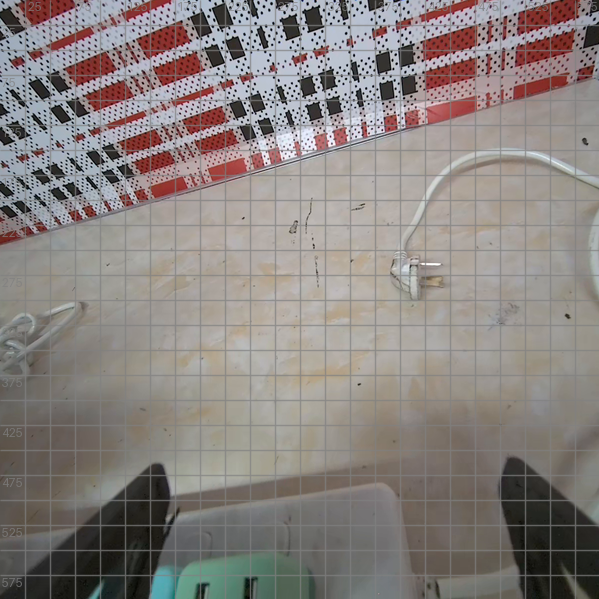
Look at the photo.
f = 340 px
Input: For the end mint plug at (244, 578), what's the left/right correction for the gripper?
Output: I need to move sideways to line up with the end mint plug at (244, 578), and the move is 3.1 cm to the left.
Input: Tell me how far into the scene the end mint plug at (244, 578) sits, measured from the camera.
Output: The end mint plug at (244, 578) has a depth from the camera of 12.1 cm.
